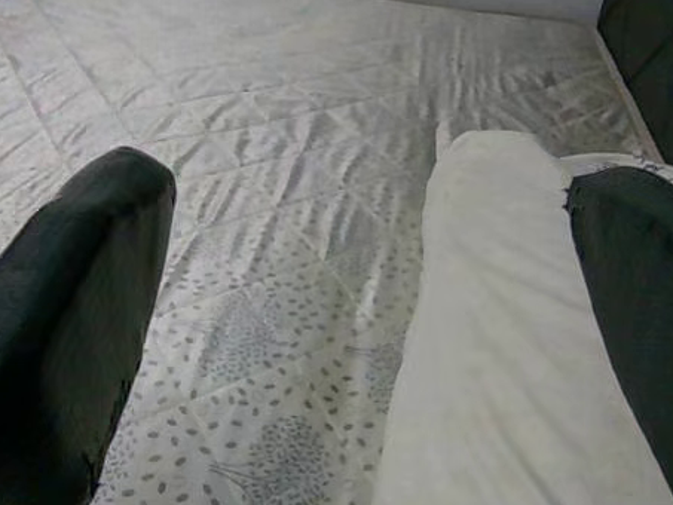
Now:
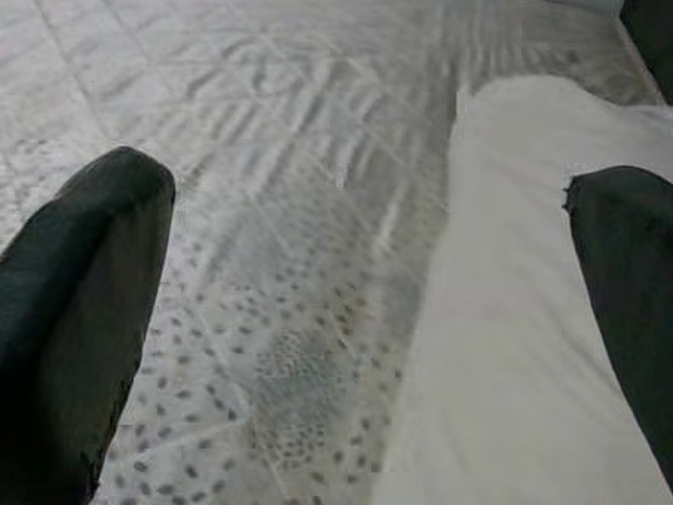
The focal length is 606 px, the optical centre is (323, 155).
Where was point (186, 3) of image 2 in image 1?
[169, 70]
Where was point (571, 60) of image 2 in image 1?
[548, 83]
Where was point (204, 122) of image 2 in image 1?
[190, 203]
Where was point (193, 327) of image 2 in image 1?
[188, 426]
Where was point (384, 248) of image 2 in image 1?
[367, 317]
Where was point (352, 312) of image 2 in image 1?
[338, 390]
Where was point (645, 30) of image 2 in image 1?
[620, 42]
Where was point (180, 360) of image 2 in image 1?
[177, 462]
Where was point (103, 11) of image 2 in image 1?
[90, 89]
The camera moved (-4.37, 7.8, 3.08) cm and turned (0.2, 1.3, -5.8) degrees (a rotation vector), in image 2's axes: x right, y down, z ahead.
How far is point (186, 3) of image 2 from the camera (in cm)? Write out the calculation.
Match in image 1: (169, 70)
Lens distortion: small
Corrected for the turn = (169, 70) rotated by (-0.2, -1.3, 5.8) degrees = (164, 56)
Disparity in y = 56 - 3 = 53 px
Pixels from centre = 56 - 155 = -99 px
Depth = (focal length * move down - pixels from centre * move ahead) / disparity = (606 * 7.8 - (-99) * 3.08) / 53 = (4726.8 - (-304.92)) / 53 = 5031.72 / 53 = 94.9 cm
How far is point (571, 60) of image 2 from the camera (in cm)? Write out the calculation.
Match in image 1: (548, 83)
Lens distortion: small
Corrected for the turn = (548, 83) rotated by (-0.2, -1.3, 5.8) degrees = (538, 108)
Disparity in y = 108 - 60 = 48 px
Pixels from centre = 108 - 155 = -47 px
Depth = (focal length * move down - pixels from centre * move ahead) / disparity = (606 * 7.8 - (-47) * 3.08) / 48 = (4726.8 - (-144.76)) / 48 = 4871.56 / 48 = 101.5 cm
